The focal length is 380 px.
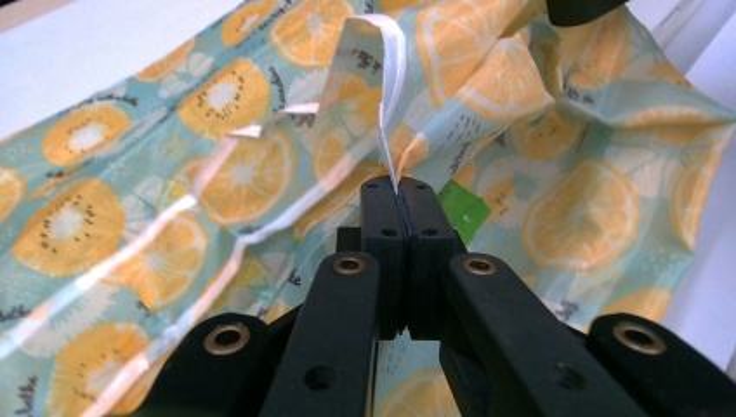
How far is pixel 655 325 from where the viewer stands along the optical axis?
0.062 metres

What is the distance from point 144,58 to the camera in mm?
281

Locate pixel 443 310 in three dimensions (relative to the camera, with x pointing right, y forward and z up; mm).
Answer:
(17, 83, -22)

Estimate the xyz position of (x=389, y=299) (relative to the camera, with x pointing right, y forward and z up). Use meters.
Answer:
(0.005, 0.086, -0.021)

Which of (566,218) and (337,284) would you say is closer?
(337,284)

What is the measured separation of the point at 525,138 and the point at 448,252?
0.415ft

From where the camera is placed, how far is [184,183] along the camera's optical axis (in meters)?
0.183

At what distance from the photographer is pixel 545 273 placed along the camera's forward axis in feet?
0.532

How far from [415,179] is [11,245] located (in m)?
0.191

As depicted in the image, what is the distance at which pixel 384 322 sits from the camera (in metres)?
0.087

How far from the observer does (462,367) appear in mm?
75

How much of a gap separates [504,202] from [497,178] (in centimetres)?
1.3

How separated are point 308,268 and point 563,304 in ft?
0.347

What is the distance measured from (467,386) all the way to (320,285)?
0.034 metres

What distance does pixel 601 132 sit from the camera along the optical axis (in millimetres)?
184

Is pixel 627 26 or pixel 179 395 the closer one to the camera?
pixel 179 395

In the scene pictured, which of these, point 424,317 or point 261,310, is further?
point 261,310

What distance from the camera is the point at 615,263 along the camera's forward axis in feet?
0.516

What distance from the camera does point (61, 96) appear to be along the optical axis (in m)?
0.261

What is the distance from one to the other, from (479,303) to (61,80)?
335mm

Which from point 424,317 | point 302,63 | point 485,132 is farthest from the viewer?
point 302,63

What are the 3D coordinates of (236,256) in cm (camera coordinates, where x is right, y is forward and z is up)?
(-5.8, 16.7, -2.1)

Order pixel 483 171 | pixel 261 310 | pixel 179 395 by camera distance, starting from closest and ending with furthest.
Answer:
pixel 179 395 < pixel 261 310 < pixel 483 171
